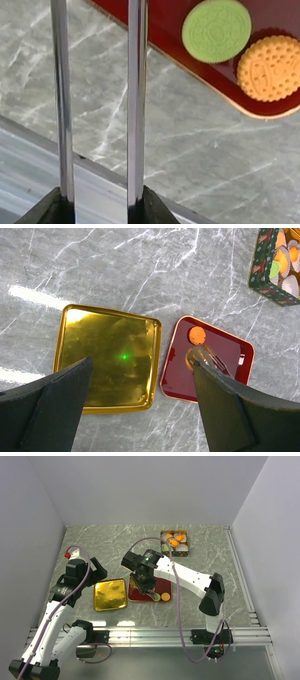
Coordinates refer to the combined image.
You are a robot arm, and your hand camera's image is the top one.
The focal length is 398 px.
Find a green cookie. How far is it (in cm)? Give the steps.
Position in the image: (217, 29)
Edges: (191, 55), (241, 4)
Size in pixels = sqrt((241 - 191)^2 + (55 - 4)^2) = 71 px
Physical size: about 4.4 cm
Distance = focal length * physical size / size in pixels = 398 * 4.4 / 71 = 24.7 cm
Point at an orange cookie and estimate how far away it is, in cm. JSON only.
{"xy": [273, 66], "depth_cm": 26.8}
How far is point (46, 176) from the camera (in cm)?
35.9
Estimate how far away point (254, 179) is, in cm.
35.5
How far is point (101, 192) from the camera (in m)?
0.369
